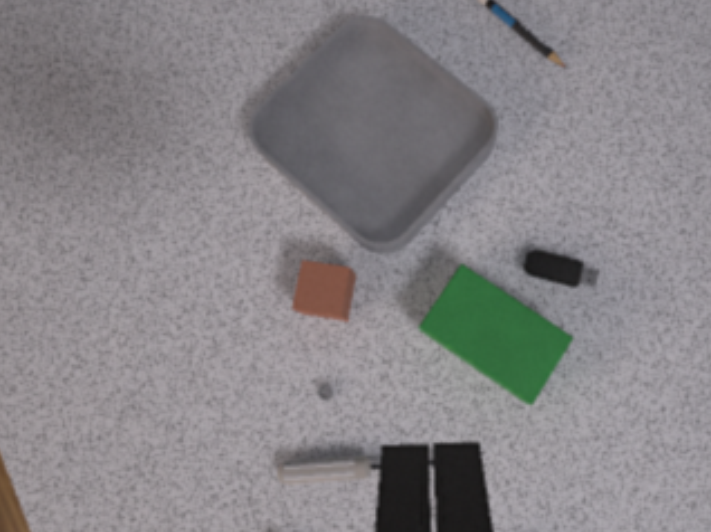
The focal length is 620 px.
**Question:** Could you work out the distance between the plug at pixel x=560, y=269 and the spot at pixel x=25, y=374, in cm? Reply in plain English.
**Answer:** Straight-line distance, the plug at pixel x=560, y=269 to the spot at pixel x=25, y=374: 38.1cm.

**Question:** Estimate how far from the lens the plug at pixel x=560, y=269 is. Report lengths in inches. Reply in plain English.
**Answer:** The camera sees the plug at pixel x=560, y=269 at a depth of 16.6in.

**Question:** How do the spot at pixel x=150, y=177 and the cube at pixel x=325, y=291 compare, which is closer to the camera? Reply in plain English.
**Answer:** Of the two, the spot at pixel x=150, y=177 and the cube at pixel x=325, y=291, the one nearest the camera is the cube at pixel x=325, y=291.

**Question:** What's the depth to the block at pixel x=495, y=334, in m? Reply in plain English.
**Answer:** The camera sees the block at pixel x=495, y=334 at a depth of 0.397m.

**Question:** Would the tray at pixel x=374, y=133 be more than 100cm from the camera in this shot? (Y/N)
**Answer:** N

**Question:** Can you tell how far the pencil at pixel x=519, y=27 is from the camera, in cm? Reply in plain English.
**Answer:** The estimated depth of the pencil at pixel x=519, y=27 from the camera is 46.0cm.

